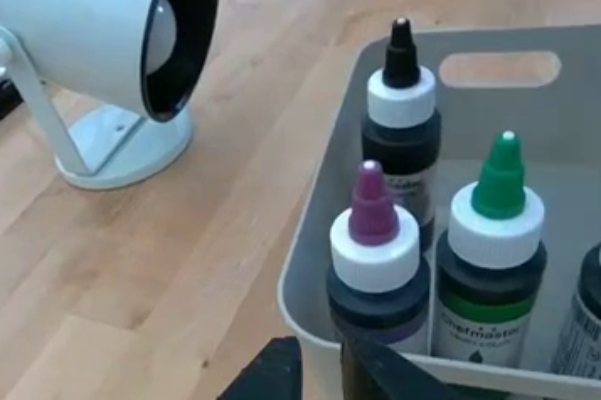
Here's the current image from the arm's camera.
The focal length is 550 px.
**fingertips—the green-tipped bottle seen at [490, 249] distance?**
Approximately 8.1 centimetres.

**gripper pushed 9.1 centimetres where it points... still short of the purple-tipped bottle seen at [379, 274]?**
No.

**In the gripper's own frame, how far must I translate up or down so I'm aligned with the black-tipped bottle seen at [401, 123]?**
Up: 2.8 centimetres.

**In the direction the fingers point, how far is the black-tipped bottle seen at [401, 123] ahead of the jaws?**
Approximately 13.6 centimetres.

